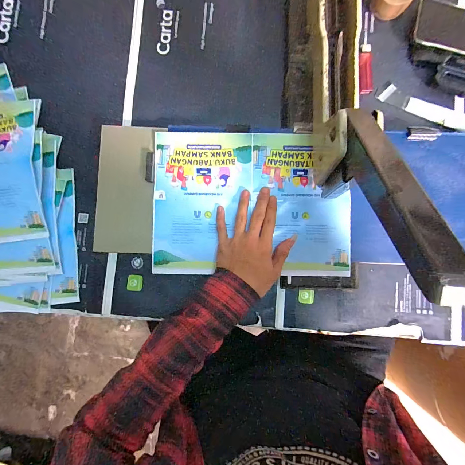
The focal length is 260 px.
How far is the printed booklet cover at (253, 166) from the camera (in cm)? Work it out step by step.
Edges: (153, 203), (350, 203)
Physical size: about 30.7 cm
Size in the image = 350 - 153 = 197 px
Depth = focal length * physical size / size in the image = 260 * 30.7 / 197 = 40.5 cm
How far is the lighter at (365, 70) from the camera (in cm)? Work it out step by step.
Edges: (365, 52), (366, 94)
Physical size: about 7.2 cm
Size in the image = sqrt((366 - 365)^2 + (94 - 52)^2) = 42 px
Depth = focal length * physical size / size in the image = 260 * 7.2 / 42 = 44.6 cm
